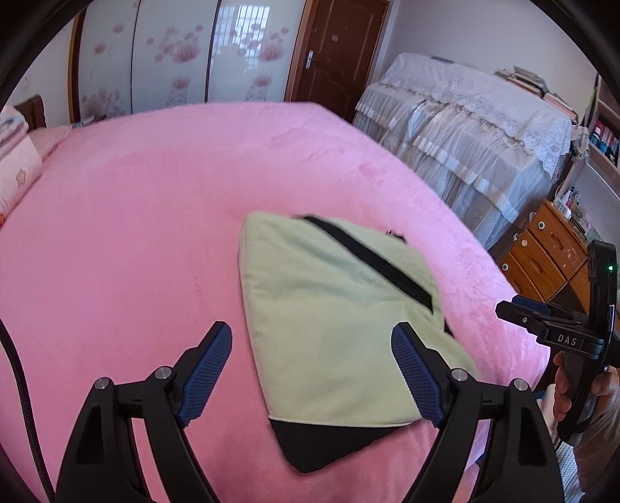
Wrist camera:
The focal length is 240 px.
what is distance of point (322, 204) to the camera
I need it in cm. 46.3 centimetres
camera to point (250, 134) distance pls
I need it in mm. 690 millimetres
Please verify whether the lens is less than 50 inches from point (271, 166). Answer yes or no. yes
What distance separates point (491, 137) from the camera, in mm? 797 millimetres
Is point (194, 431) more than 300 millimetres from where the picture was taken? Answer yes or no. no
